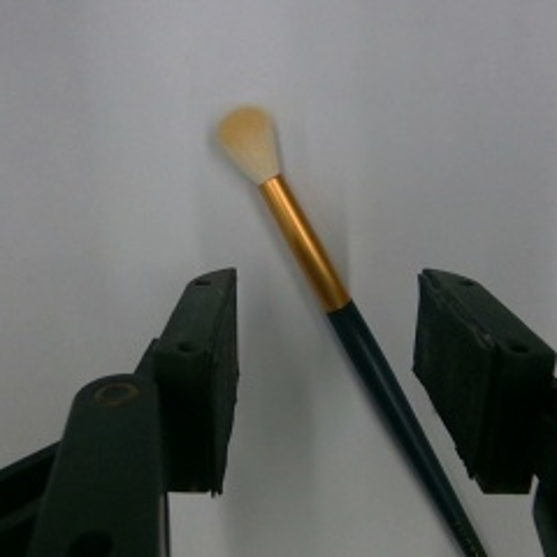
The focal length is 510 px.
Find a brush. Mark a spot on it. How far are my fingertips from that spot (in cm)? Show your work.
Where the fingertips would meet: pixel (324, 307), depth ≈ 11.2 cm
Brush: pixel (247, 131), depth ≈ 11.3 cm
Ahead = object depth - fingertip depth = 11.3 - 11.2 = 0.1 cm
Right of the fingertips ≈ -1.7 cm
Down from the fingertips ≈ -3.9 cm
Distance = sqrt(ahead^2 + right^2 + down^2) = sqrt(0.1^2 + (-1.7)^2 + (-3.9)^2) = 4.3 cm
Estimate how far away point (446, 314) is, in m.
0.078
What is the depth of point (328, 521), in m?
0.138
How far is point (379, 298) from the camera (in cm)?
12.9
